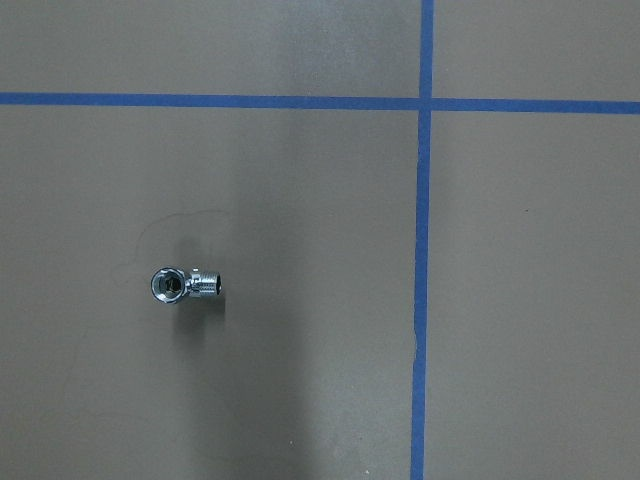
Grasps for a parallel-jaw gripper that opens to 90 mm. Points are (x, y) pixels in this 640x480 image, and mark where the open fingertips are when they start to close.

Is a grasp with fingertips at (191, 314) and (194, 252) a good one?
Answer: Yes

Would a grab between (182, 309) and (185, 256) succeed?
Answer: Yes

